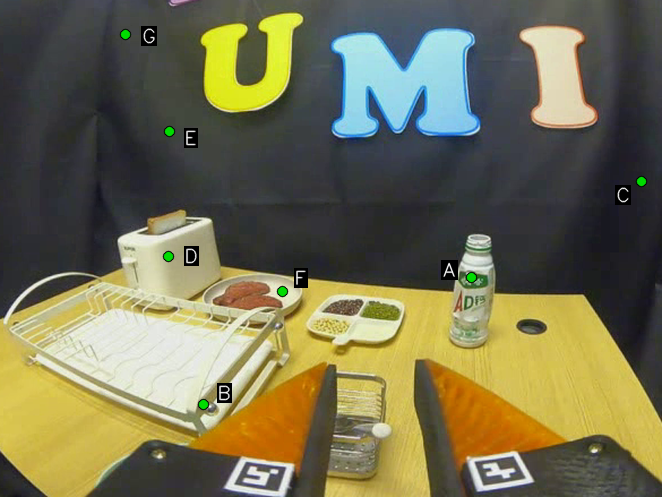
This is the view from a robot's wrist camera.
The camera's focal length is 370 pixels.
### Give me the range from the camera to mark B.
~32.4 centimeters.

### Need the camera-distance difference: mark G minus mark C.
~29.1 centimeters.

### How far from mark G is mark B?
~129.4 centimeters.

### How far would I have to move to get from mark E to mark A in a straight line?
~92.9 centimeters.

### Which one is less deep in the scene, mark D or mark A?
Mark A.

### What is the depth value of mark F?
~77.3 centimeters.

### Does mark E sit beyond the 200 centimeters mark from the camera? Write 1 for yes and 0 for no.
0

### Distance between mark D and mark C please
~105.0 centimeters.

